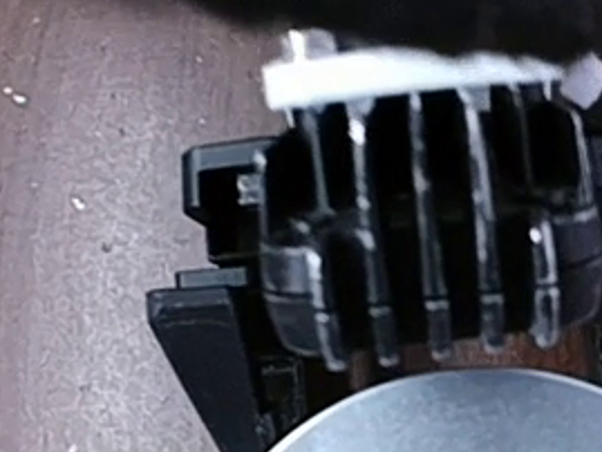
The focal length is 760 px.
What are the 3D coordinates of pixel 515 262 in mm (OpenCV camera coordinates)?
(23, 4, 80)

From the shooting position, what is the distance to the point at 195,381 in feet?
0.497

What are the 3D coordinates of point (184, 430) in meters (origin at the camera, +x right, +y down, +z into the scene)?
(-0.034, 0.057, 0.209)

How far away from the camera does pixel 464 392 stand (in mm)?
94

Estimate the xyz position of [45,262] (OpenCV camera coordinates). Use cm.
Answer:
(-8.2, 1.1, 23.4)

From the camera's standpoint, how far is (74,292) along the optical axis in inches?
9.03

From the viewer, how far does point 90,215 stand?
0.236 m

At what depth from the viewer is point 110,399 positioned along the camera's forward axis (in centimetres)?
21.7

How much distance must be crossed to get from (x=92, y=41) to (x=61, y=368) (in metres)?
0.111

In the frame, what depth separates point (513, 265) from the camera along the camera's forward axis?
8.0 centimetres

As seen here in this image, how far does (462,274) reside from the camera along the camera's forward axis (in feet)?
0.268

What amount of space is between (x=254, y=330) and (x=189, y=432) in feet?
0.242

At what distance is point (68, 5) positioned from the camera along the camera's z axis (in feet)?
0.868

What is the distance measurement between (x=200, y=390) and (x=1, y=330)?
0.110 meters

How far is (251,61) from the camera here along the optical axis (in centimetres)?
24.0
